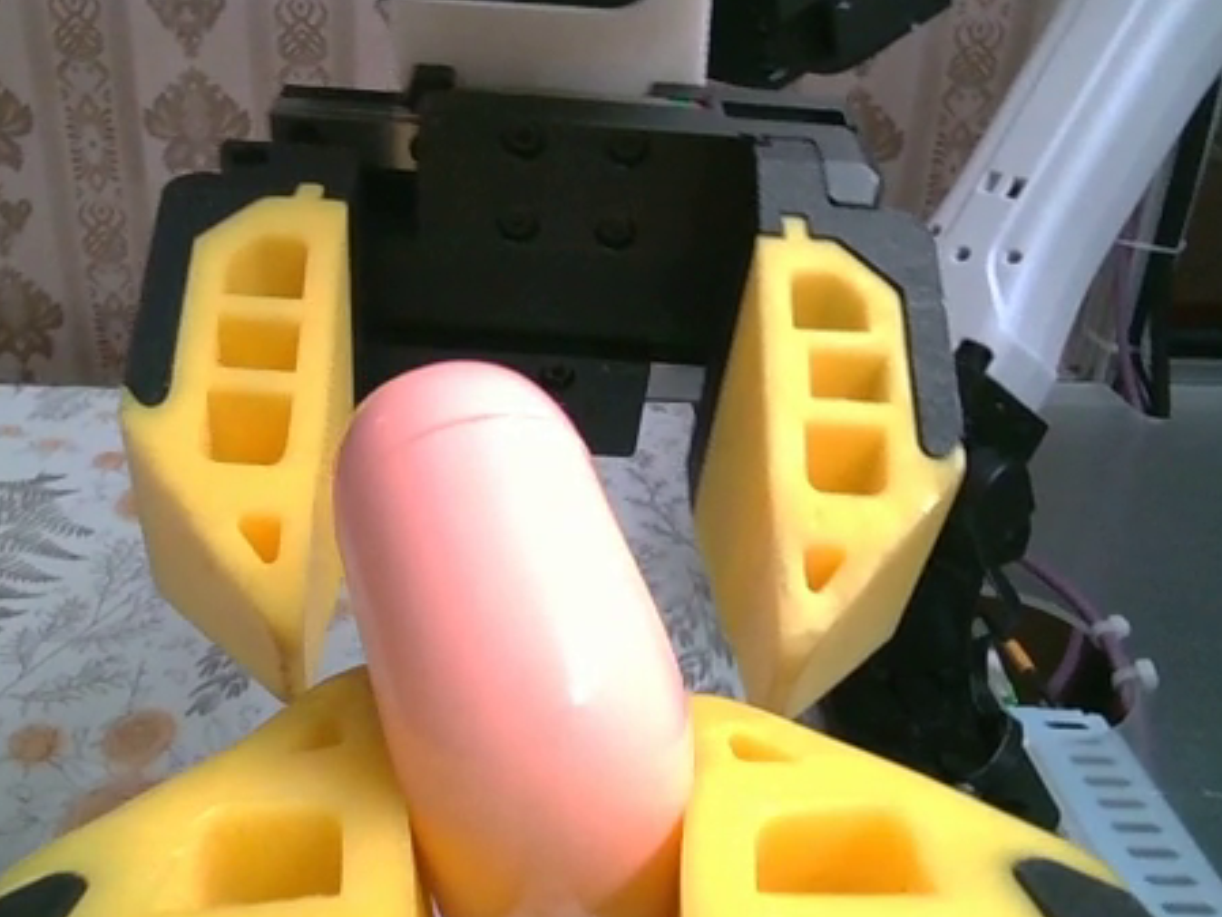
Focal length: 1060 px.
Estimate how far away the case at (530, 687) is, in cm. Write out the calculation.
Real span ≈ 2.0 cm
Edge pixels: (385, 727), (671, 649)
Span in pixels = √((671 − 385)² + (727 − 649)²) = 296 px
Depth = focal length × real span / span in pixels = 1060 × 2.0 / 296 = 7.2 cm
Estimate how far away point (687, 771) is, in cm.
6.9
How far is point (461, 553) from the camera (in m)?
0.071
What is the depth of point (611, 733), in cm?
6.4
